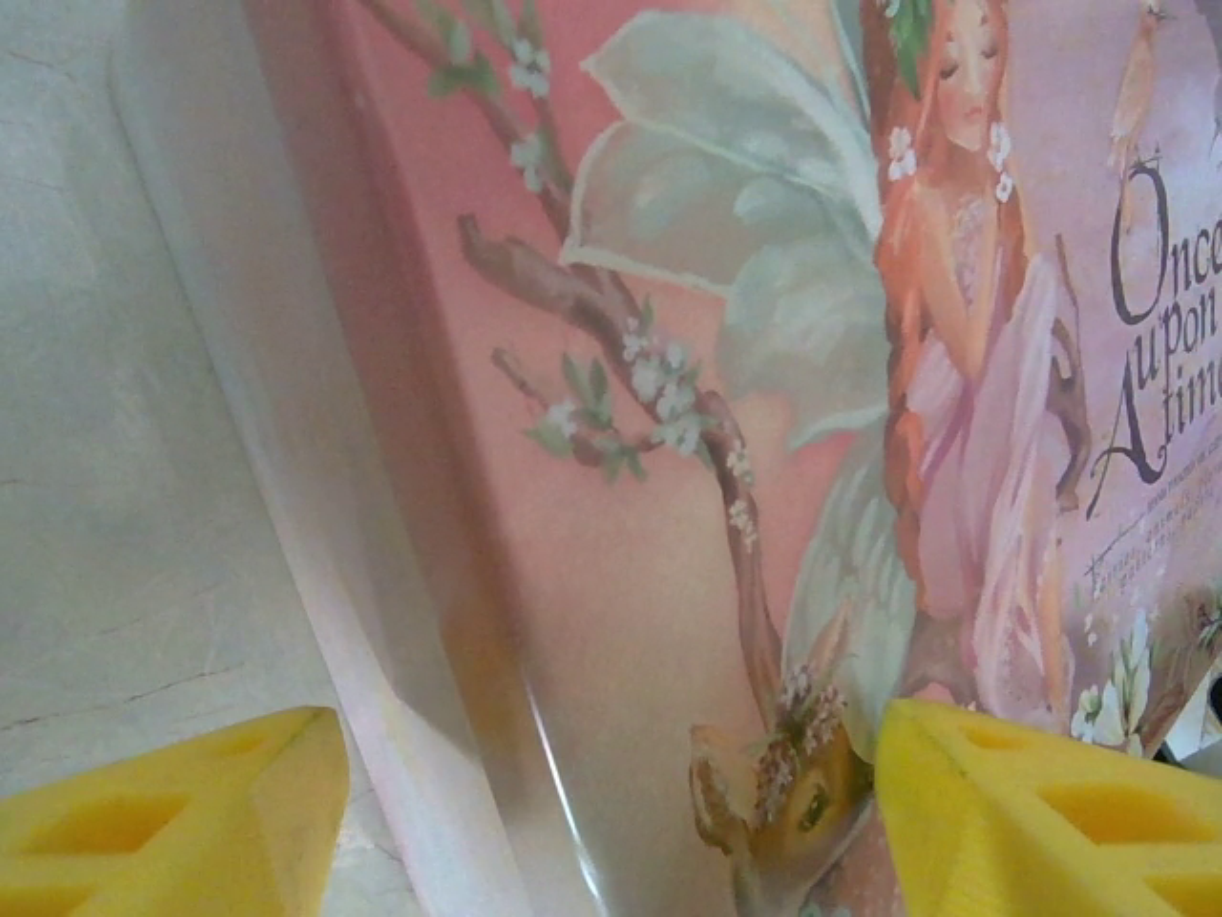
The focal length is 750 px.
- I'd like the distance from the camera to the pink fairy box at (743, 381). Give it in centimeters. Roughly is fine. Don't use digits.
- eight centimetres
